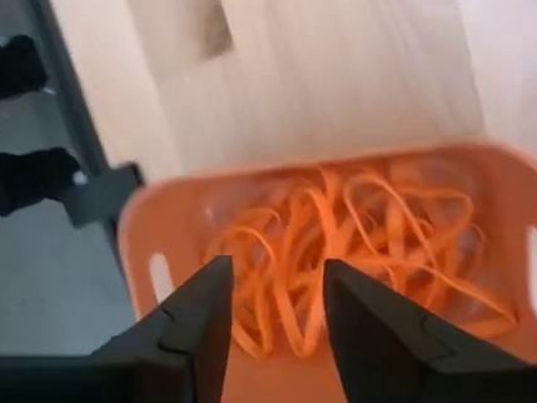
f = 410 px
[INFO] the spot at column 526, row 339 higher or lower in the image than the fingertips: Lower.
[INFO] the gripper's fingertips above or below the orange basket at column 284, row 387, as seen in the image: Above.
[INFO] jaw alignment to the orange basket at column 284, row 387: 8mm right and 84mm down.
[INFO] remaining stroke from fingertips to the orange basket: 44mm.
